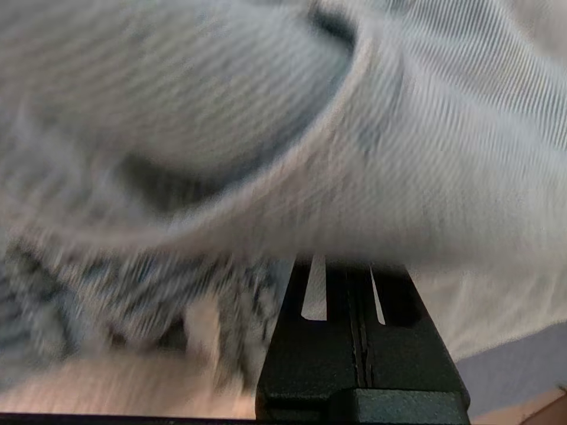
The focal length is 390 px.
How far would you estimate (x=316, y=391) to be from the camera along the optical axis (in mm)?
72

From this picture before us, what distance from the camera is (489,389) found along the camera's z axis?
24.2 cm

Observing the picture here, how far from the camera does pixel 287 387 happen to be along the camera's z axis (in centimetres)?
7.3

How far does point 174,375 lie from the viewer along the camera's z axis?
0.143m

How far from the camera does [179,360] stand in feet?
0.468

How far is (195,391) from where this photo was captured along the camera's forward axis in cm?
14.6

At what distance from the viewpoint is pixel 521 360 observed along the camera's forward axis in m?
0.239
